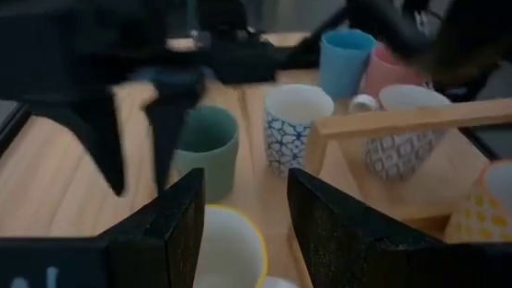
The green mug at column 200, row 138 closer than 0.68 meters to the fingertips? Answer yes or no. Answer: Yes.
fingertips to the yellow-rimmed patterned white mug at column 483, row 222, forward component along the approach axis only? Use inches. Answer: 4.7 inches.
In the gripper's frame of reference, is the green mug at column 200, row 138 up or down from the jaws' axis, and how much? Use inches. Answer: 3.5 inches down.
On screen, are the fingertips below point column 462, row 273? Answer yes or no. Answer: No.
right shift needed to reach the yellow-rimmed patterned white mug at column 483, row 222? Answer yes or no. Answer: Yes.
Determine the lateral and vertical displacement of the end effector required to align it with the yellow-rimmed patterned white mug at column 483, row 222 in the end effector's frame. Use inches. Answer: 8.4 inches to the right, 4.1 inches down.
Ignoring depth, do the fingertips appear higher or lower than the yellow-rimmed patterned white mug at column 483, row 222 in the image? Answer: Higher.
